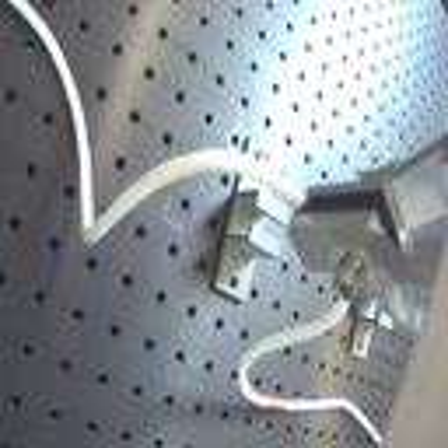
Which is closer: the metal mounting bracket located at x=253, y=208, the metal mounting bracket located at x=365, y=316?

the metal mounting bracket located at x=253, y=208

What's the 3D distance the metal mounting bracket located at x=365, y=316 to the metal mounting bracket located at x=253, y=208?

about 18.2 centimeters

